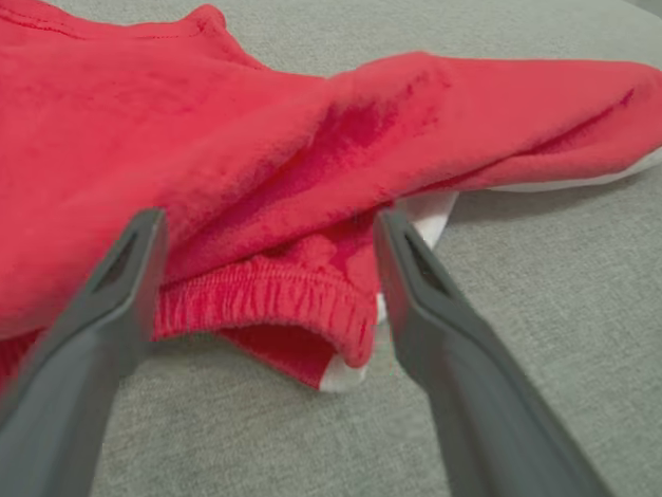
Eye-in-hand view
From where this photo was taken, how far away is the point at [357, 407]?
Roughly 0.159 metres.
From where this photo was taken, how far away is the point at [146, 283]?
Roughly 0.087 metres.
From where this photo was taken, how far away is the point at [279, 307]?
Roughly 0.138 metres.
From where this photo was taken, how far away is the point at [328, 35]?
Roughly 0.306 metres.
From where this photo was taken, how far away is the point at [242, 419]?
Roughly 0.147 metres.
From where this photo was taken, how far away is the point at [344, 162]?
Roughly 0.178 metres.
